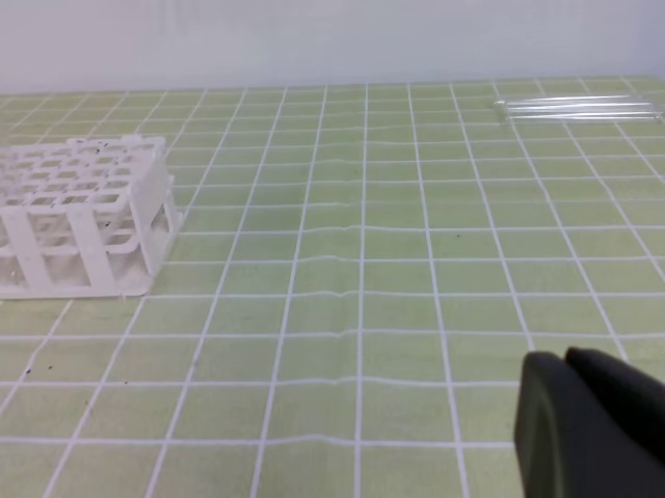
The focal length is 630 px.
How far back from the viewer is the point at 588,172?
0.518m

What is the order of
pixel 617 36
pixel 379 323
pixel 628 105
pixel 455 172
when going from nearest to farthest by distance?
pixel 379 323 → pixel 455 172 → pixel 628 105 → pixel 617 36

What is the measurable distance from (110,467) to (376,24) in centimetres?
57.2

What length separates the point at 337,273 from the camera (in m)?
0.419

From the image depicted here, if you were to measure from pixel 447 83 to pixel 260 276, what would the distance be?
0.407 m

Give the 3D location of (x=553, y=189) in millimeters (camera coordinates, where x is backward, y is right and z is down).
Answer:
(-498, 181, -61)

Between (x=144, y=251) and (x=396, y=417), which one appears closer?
(x=396, y=417)

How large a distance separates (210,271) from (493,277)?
0.614 feet

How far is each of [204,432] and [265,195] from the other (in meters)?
0.248

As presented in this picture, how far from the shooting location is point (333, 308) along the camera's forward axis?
388mm

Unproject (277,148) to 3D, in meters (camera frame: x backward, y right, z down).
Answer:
(-0.593, -0.041, -0.111)

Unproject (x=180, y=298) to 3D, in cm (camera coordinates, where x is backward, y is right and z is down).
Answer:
(-40.7, -9.1, 2.0)

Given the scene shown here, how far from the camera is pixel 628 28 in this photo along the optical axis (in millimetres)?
696

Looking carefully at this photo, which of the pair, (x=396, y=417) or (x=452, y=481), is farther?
(x=396, y=417)

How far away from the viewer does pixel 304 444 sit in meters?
0.303

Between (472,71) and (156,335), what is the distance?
516 mm

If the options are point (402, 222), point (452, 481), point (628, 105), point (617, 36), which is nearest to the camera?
point (452, 481)

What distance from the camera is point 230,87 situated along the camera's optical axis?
751 millimetres

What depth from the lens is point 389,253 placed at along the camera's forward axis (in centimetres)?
43.6

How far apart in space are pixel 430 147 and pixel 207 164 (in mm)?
203

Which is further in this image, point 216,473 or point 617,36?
point 617,36

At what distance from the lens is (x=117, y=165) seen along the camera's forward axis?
42.3cm

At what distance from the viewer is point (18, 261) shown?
0.407 meters
